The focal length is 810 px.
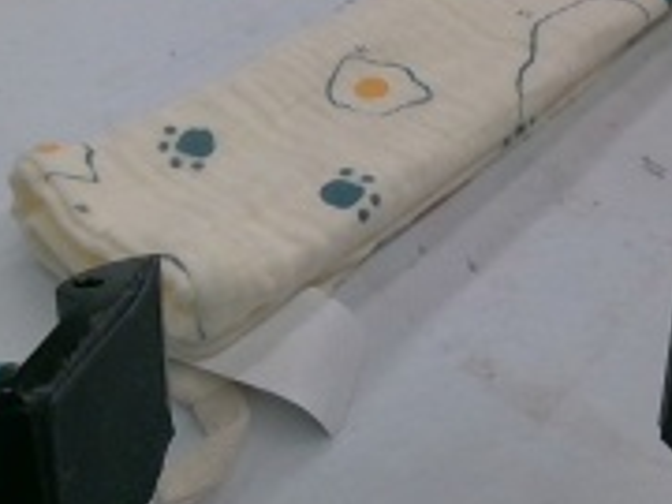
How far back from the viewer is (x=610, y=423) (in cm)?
18.9

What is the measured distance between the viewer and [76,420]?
7.5cm

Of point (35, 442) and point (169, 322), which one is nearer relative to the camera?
point (35, 442)

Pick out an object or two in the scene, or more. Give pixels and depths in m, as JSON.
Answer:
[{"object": "cloth", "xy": [390, 136], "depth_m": 0.211}]

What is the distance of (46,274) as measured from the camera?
20.6 cm

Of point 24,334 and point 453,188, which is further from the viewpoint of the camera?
point 453,188

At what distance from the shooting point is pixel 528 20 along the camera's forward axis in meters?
0.257

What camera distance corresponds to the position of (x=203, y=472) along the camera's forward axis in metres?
0.173

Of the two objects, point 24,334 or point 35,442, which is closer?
point 35,442

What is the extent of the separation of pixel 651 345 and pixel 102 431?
16.1 centimetres

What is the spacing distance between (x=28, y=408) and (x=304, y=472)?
0.113m

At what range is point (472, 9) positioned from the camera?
25.6 cm

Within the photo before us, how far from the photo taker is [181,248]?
0.561ft

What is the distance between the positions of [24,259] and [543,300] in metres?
0.135

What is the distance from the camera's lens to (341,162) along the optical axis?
7.94 inches

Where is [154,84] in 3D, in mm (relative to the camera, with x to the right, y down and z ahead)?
(-57, -53, 258)

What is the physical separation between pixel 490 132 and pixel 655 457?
0.304 feet

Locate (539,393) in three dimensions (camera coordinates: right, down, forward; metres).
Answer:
(0.049, 0.034, 0.193)
